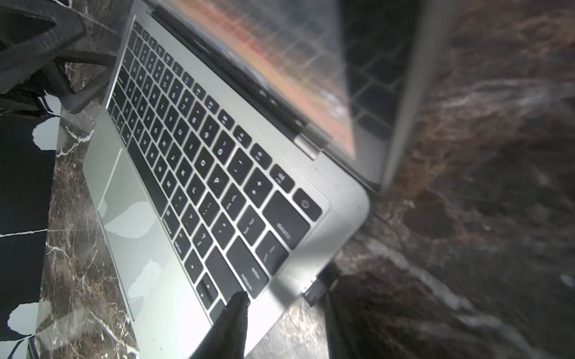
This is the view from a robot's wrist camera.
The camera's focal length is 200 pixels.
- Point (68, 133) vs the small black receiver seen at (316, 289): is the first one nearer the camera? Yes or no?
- No
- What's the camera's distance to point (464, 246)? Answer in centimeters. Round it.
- Depth: 7 cm.
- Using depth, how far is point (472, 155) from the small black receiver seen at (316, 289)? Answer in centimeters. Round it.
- It comes to 8 cm.
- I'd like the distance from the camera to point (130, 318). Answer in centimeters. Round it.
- That's 19 cm.
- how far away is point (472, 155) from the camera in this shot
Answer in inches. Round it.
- Maybe 3 in.
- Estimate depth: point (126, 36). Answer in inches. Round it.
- Around 9 in.
